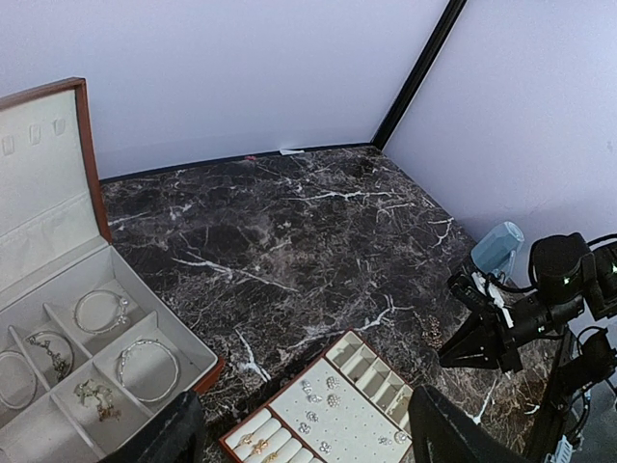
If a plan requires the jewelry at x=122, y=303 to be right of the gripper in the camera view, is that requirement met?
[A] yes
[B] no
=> B
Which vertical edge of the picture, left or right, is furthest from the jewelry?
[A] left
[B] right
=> B
